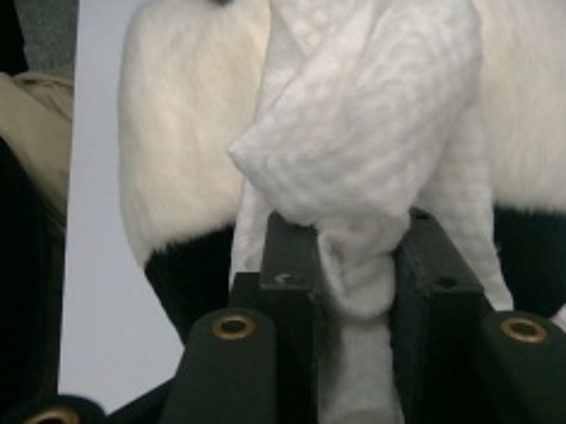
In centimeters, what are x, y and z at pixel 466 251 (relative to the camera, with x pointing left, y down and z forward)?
(-3.7, 0.8, 10.4)

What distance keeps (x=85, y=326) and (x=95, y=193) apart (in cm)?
6.1

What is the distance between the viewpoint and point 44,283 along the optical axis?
332mm

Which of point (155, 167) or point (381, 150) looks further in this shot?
point (155, 167)

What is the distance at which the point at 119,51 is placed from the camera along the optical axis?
0.906 feet

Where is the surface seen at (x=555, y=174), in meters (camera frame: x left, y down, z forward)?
(-0.068, -0.009, 0.128)

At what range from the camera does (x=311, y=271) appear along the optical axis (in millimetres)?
79

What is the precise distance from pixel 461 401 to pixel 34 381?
0.962 feet

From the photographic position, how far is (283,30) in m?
0.098

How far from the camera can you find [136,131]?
0.446 feet

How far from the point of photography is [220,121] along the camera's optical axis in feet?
0.430

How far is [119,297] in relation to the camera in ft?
0.730

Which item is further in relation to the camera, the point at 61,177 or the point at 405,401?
the point at 61,177

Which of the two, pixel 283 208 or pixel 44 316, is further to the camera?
pixel 44 316

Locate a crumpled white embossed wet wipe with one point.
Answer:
(362, 133)

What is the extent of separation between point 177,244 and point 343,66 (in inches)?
2.49

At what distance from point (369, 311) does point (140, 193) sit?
74 mm

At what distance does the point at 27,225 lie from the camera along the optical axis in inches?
13.10
